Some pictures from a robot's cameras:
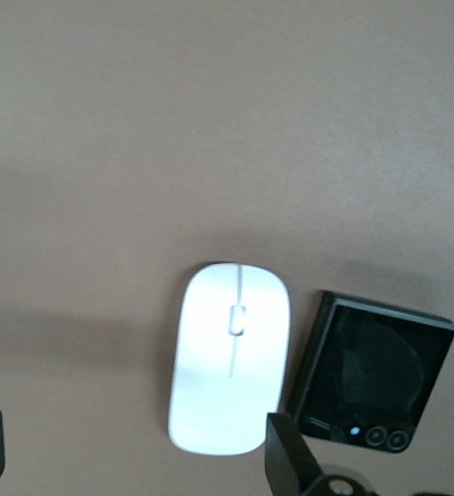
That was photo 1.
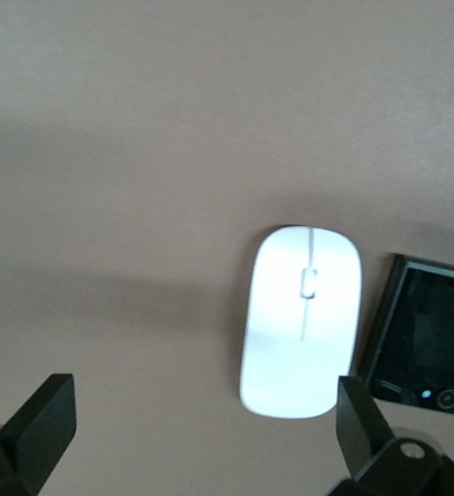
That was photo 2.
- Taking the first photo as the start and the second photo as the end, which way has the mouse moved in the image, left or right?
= right
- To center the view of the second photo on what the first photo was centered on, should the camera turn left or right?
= right
